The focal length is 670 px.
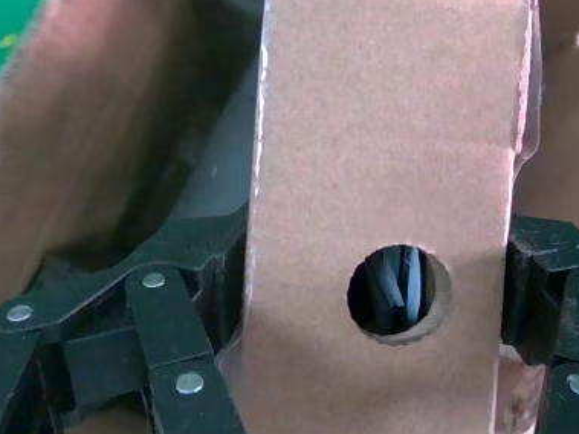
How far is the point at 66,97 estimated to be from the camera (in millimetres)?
384

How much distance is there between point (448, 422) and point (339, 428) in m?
0.021

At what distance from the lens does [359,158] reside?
124mm

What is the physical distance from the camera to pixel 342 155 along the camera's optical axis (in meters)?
0.124

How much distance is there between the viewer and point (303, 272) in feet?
0.419

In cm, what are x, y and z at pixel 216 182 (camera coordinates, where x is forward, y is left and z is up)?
(55.5, 6.0, 2.9)

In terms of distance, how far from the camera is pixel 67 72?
0.372 meters

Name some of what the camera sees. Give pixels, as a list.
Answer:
- cardboard box (388, 107)

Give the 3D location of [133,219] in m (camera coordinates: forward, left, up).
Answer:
(0.573, 0.130, -0.001)

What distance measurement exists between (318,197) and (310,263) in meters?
0.013

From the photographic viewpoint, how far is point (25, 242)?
433 mm

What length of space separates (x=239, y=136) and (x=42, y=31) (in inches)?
9.49

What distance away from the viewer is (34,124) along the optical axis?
367 millimetres

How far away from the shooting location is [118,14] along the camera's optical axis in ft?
1.291
